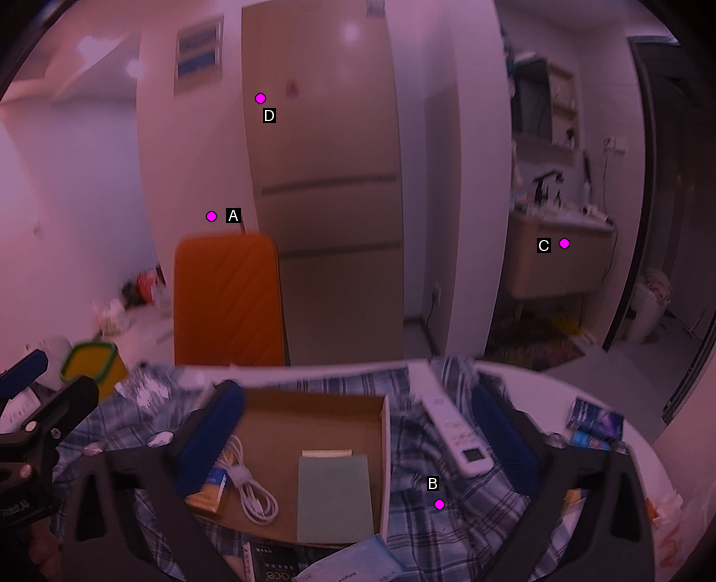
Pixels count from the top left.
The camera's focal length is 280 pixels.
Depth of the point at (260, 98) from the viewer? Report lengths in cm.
I'd estimate 68.5 cm.
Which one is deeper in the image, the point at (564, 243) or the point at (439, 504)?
I think the point at (564, 243).
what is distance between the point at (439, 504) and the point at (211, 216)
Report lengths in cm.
About 160.4 cm, straight-line.
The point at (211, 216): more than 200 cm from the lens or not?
No.
